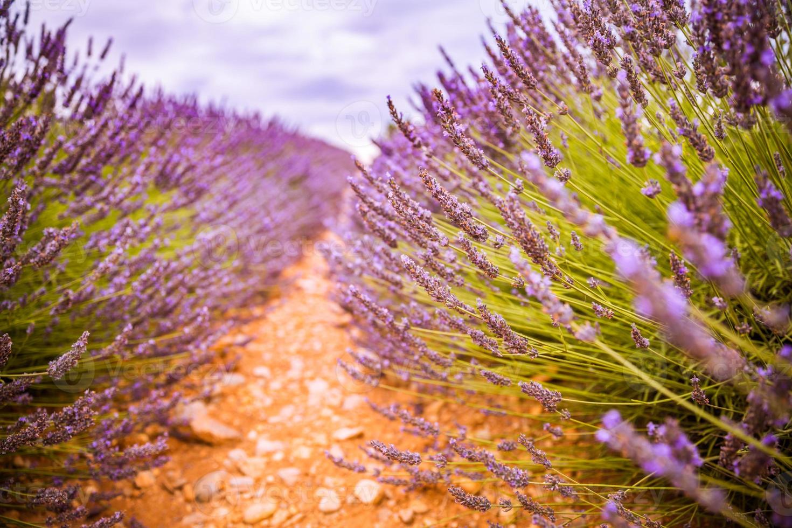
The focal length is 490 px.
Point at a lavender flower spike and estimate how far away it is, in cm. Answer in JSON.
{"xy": [68, 359], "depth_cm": 37.5}
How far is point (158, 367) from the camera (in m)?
0.609
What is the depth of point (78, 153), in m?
0.545
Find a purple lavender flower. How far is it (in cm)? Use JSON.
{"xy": [661, 456], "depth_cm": 22.9}
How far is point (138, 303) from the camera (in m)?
0.561
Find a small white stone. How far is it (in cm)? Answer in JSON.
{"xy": [212, 430], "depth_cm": 60.7}
